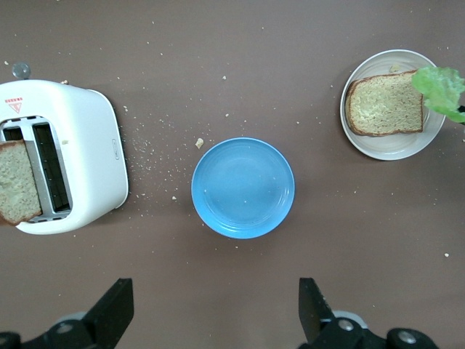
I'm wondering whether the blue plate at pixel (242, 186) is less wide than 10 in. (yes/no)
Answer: Yes
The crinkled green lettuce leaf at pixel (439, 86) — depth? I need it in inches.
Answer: 16.5 in
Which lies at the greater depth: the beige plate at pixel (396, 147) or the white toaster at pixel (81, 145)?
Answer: The beige plate
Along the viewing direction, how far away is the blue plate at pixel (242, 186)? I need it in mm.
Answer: 557 mm
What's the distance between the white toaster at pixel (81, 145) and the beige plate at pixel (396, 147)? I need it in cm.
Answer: 54.7 cm
